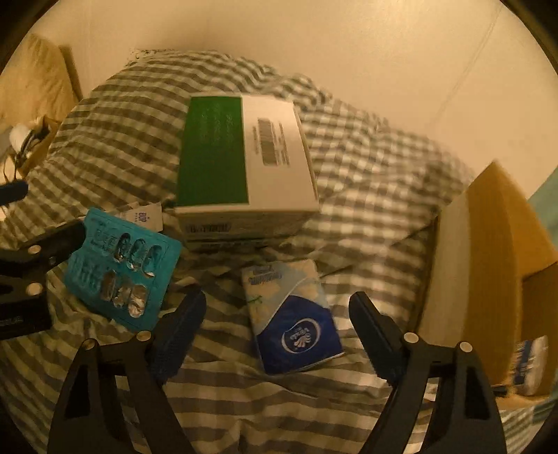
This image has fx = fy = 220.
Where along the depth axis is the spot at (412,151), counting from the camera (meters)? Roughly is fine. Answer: Approximately 0.22 meters.
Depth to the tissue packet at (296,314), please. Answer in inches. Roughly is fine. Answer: Maybe 5 inches.
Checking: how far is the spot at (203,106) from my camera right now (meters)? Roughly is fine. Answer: The spot at (203,106) sits about 0.11 meters away.
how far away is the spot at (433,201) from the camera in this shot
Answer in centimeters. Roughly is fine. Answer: The camera is 19 centimeters from the spot at (433,201).
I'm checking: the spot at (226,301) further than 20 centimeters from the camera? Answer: No
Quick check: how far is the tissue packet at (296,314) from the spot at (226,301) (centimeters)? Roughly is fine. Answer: Somewhere around 5 centimeters.
